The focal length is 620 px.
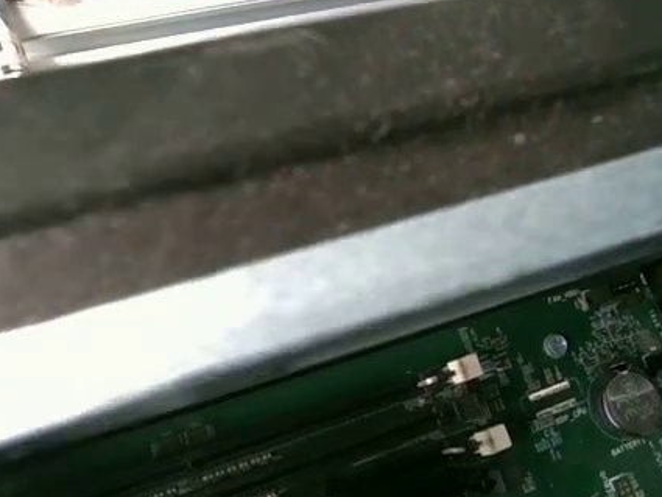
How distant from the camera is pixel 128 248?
0.032 metres

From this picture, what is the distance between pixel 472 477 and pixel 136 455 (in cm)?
9.4

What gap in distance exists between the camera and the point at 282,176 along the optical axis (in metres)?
0.035

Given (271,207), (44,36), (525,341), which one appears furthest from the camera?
(44,36)

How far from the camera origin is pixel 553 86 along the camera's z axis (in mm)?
40

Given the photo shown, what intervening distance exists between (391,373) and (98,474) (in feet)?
0.285

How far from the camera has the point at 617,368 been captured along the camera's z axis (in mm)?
195

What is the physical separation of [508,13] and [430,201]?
0.014 m

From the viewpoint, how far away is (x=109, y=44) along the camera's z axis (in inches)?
8.92

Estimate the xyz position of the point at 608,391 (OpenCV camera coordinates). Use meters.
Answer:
(0.086, 0.045, 0.192)

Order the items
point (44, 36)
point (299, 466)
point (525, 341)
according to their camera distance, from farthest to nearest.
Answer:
1. point (44, 36)
2. point (525, 341)
3. point (299, 466)

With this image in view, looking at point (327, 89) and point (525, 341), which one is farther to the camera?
point (525, 341)

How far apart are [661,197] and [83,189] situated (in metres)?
0.035

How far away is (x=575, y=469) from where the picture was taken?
7.38 inches

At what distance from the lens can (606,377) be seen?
0.195m

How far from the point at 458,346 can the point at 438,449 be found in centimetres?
3.3

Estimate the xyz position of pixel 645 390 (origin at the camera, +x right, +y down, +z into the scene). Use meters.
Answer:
(0.099, 0.045, 0.194)

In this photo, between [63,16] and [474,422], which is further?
[63,16]

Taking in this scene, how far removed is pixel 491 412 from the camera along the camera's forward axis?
0.615 ft

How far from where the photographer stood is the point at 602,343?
0.204 meters

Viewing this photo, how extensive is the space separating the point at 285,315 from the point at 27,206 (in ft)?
0.047

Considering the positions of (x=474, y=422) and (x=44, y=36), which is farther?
(x=44, y=36)

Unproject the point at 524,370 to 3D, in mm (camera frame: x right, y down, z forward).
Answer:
(61, 38, 195)
